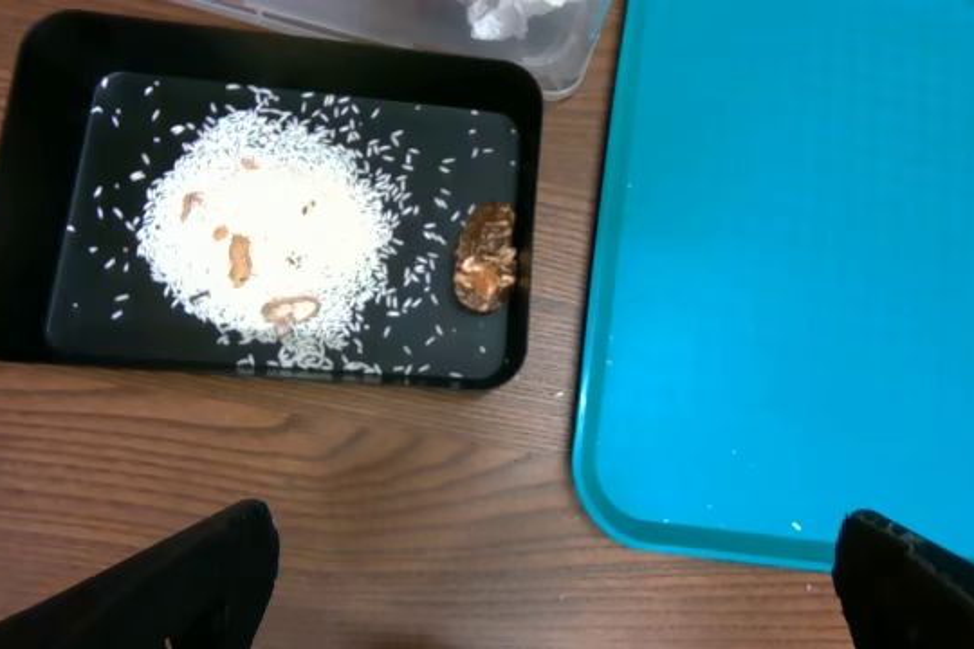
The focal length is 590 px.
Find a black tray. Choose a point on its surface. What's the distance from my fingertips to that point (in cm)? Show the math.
Where the fingertips would meet: at (553, 533), depth ≈ 9.5 cm
Black tray: at (35, 163), depth ≈ 30.1 cm
Forward = object depth - fingertip depth = 30.1 - 9.5 = 20.6 cm
Right of the fingertips ≈ -27.1 cm
Down from the fingertips ≈ -11.8 cm
Total distance = √(forward² + right² + down²) = √(20.6² + (-27.1)² + (-11.8)²) = 36.0 cm
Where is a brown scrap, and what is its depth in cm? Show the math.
Pixel: (487, 253)
Edges: (485, 204), (485, 312)
Apparent size = 312 - 204 = 108 px
True size ≈ 6.0 cm
Depth = focal length × true size / apparent size = 590 × 6.0 / 108 = 32.8 cm
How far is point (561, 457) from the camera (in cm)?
33.4
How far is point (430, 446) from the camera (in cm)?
32.6
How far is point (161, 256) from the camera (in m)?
0.32
